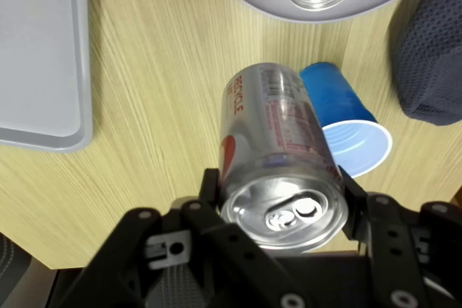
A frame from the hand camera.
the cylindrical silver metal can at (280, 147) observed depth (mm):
136
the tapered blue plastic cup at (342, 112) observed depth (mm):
291
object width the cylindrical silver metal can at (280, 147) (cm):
5.1
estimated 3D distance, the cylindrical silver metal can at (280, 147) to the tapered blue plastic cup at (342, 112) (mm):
183
